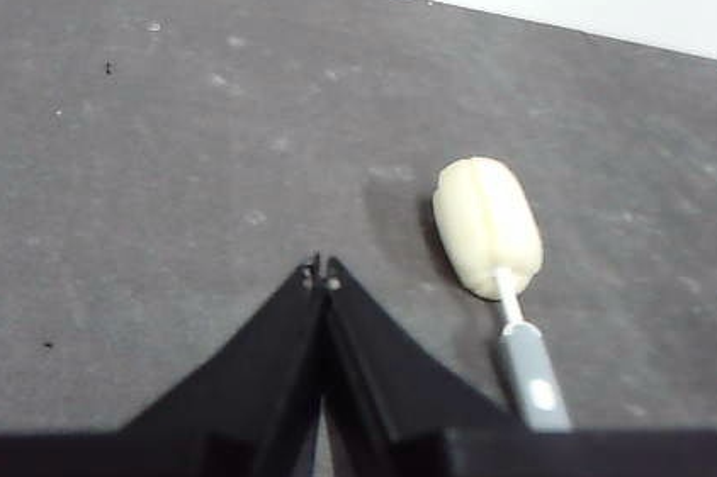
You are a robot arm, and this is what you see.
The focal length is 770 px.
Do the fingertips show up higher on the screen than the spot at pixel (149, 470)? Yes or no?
Yes.
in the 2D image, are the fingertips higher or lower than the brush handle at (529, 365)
The fingertips are higher in the 2D image.
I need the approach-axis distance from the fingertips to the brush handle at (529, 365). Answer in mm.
Something like 189 millimetres.
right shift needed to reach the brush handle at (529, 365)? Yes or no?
yes
